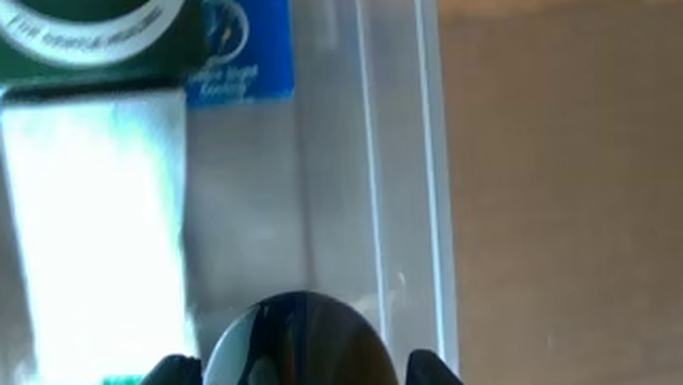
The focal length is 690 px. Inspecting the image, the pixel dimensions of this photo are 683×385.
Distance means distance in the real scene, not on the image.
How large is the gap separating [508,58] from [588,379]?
14.3cm

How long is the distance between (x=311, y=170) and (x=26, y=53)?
11.6 centimetres

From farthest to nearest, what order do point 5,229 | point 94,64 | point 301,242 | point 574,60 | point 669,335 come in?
1. point 669,335
2. point 574,60
3. point 301,242
4. point 5,229
5. point 94,64

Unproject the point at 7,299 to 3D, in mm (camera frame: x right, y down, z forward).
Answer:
(-115, 37, 229)

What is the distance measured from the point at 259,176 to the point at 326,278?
48 millimetres

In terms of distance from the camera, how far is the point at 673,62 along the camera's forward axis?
303 millimetres

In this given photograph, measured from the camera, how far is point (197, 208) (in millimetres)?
246

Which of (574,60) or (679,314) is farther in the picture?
(679,314)

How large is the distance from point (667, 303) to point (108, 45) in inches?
10.38

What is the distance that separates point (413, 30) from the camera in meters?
0.263

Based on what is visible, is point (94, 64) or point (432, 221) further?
point (432, 221)

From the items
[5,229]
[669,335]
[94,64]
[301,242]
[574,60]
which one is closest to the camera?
[94,64]

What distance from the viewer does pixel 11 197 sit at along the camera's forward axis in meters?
0.177

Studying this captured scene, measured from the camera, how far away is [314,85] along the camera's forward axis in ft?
0.832

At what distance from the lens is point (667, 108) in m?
0.304

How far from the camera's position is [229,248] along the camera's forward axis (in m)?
0.251

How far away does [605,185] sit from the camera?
300 millimetres

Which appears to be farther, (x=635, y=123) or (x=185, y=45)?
(x=635, y=123)

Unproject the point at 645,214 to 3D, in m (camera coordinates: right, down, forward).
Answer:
(0.130, 0.009, 0.308)

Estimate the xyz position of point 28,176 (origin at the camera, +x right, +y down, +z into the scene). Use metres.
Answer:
(-0.083, -0.004, 0.176)

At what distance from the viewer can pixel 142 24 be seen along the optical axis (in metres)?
0.177

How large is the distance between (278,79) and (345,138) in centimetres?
5.1
